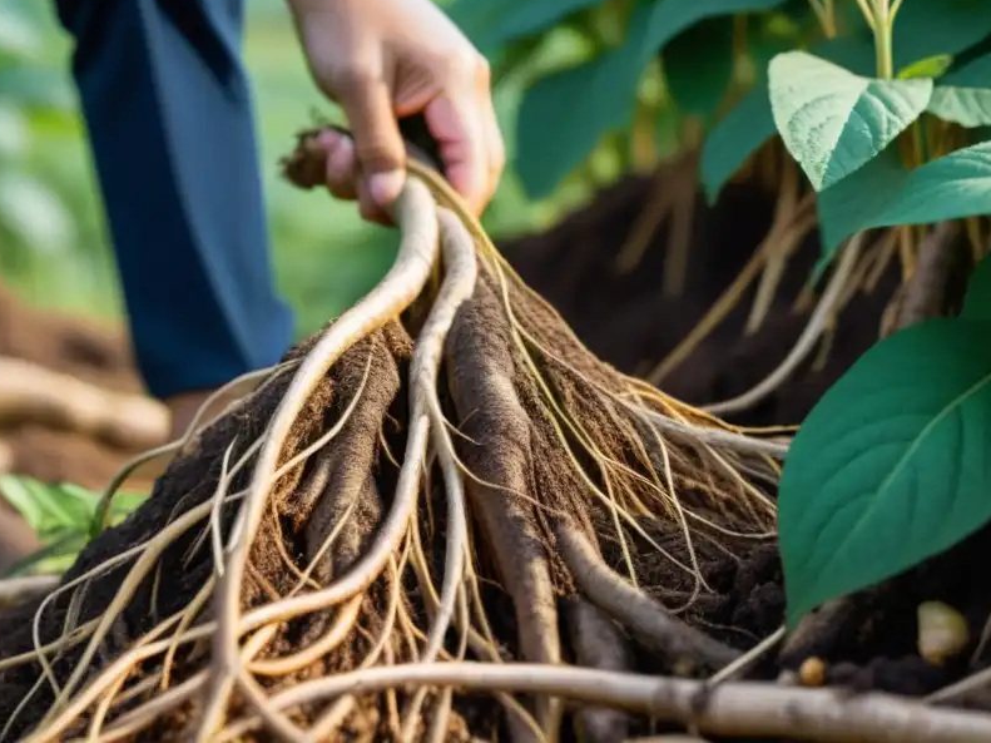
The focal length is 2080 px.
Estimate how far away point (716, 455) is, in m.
1.09
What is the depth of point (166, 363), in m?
1.46
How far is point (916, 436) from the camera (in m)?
0.92
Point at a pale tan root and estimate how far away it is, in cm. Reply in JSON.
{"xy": [34, 399], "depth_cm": 181.2}
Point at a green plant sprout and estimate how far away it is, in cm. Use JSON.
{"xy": [63, 518], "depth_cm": 119.8}
